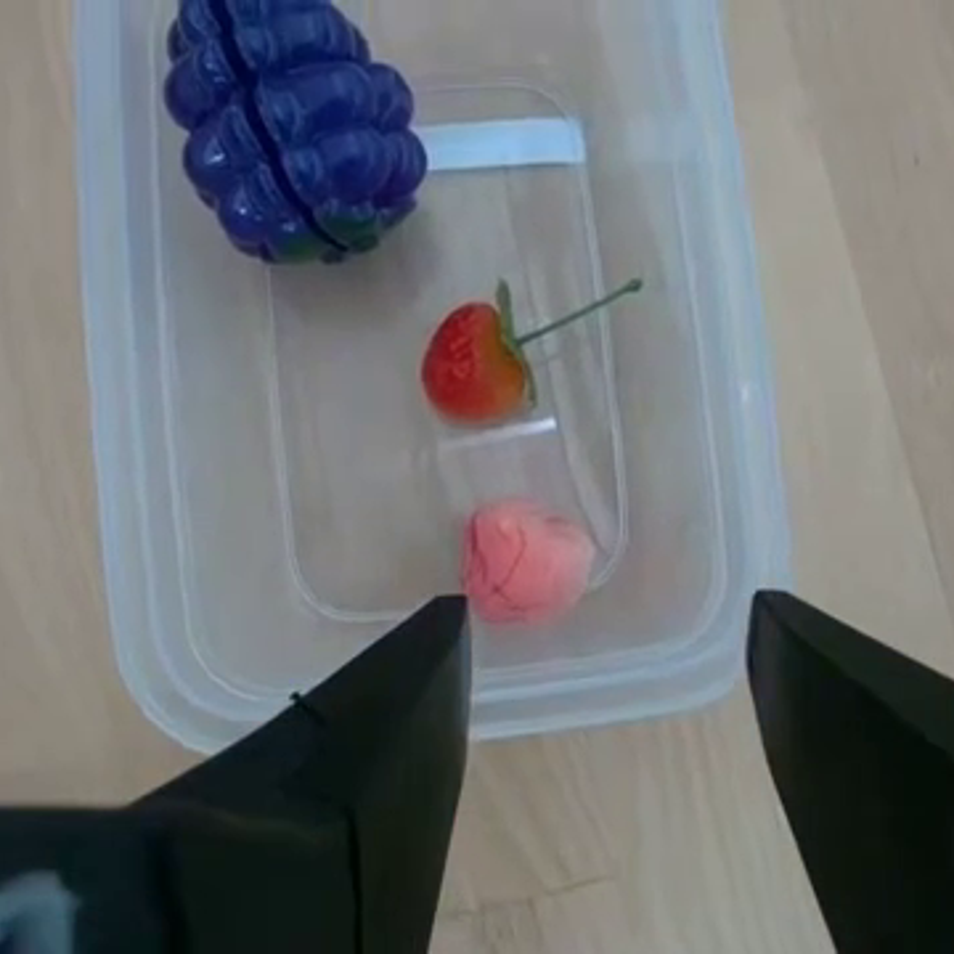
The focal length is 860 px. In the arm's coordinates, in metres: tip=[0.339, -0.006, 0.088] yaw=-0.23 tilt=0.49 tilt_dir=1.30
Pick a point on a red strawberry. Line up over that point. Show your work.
Red strawberry: at (478, 359)
Where the gripper would land: (567, 614)
Error right in the picture ≈ -0.019 m
Error up in the picture ≈ 0.055 m
Picture right, in the arm's axes = (cos(yaw), sin(yaw)) = (cos(-0.23), sin(-0.23)) = (0.974, -0.228)
Picture up, in the arm's axes = (-sin(yaw), cos(yaw)) = (0.228, 0.974)
Move = error right * picture right + error up * picture up = -0.019 * (0.974, -0.228) + 0.055 * (0.228, 0.974) = (-0.006, 0.058) m
New position = tip + move = (0.339, -0.006) + (-0.006, 0.058) = (0.333, 0.052) m
Length of the move = sqrt((-0.006)^2 + 0.058^2) = 0.058 m
Lined up before the move (within 0.02 m)? 0.058 >= 0.02, so no
